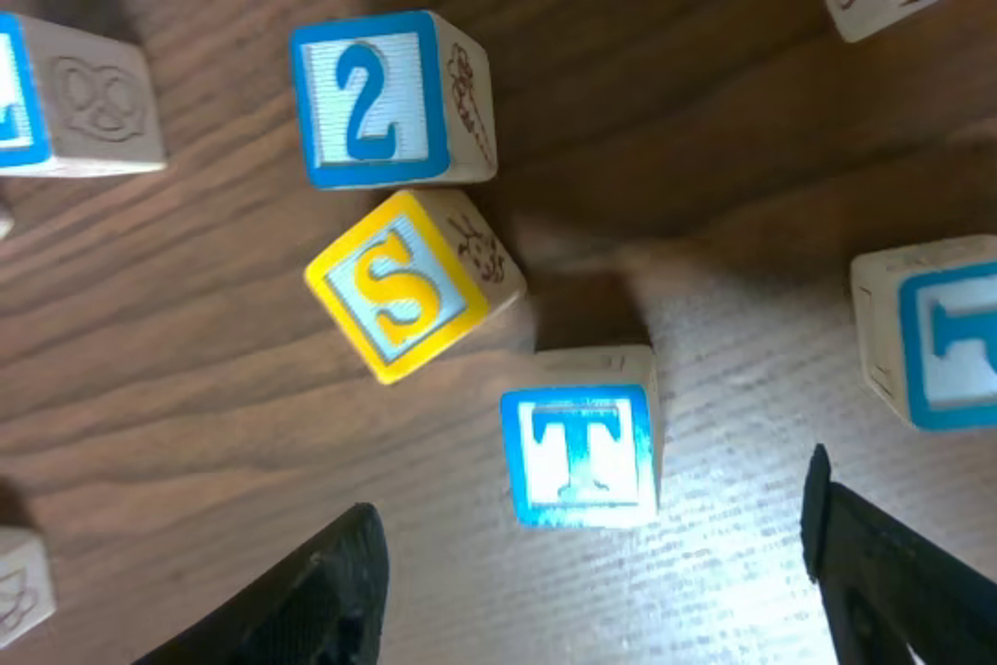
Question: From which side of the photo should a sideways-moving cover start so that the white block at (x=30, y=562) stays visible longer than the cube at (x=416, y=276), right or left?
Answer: right

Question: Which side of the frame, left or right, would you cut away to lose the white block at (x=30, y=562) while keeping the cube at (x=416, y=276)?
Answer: left

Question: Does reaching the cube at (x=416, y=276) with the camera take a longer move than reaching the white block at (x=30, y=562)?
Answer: no

